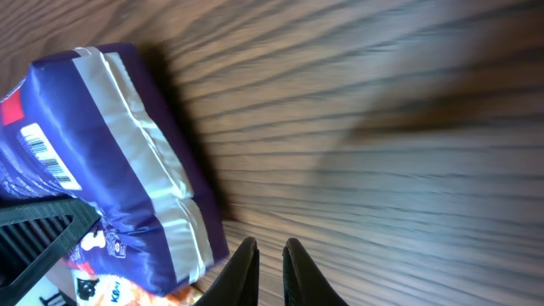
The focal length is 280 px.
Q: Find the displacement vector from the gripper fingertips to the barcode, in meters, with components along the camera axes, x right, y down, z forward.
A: -0.110, -0.037, 0.036
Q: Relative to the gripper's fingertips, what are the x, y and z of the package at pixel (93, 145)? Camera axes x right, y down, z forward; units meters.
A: -0.079, -0.038, 0.028
